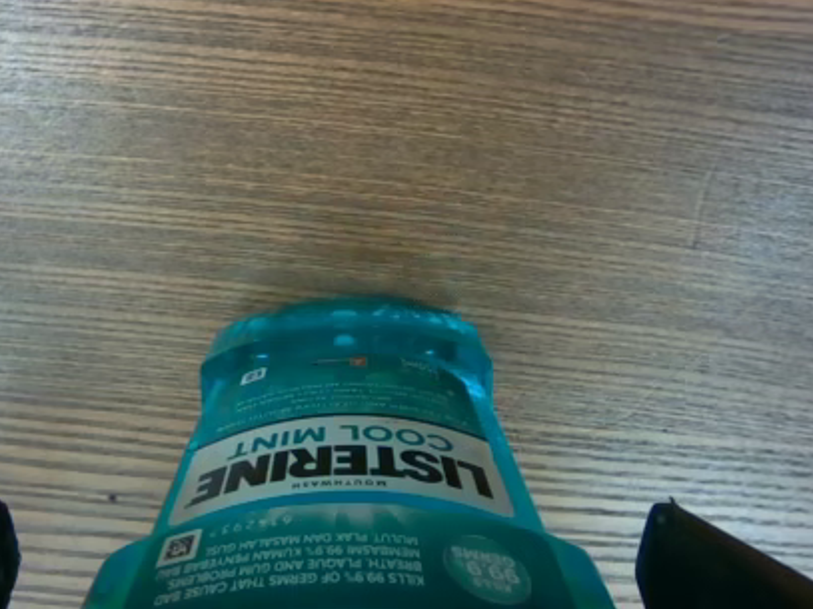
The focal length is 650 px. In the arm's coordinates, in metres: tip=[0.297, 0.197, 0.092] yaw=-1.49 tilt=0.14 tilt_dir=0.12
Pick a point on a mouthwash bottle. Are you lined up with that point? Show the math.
Mouthwash bottle: at (348, 540)
Where the gripper would land: (326, 533)
Gap right in the image ≈ 0.003 m
Gap up in the image ≈ 0.004 m
Image right, in the arm's axes = (cos(yaw), sin(yaw)) = (cos(-1.49), sin(-1.49)) = (0.081, -0.997)
Image up, in the arm's axes = (-sin(yaw), cos(yaw)) = (0.997, 0.081)
Move = gap right * image right + gap up * image up = 0.003 * (0.081, -0.997) + 0.004 * (0.997, 0.081) = (0.004, -0.003) m
Goal = tip + move = (0.297, 0.197) + (0.004, -0.003) = (0.301, 0.194) m
Distance to move = sqrt(0.004^2 + (-0.003)^2) = 0.005 m
Lined up (within 0.02 m)? 0.005 < 0.02, so yes
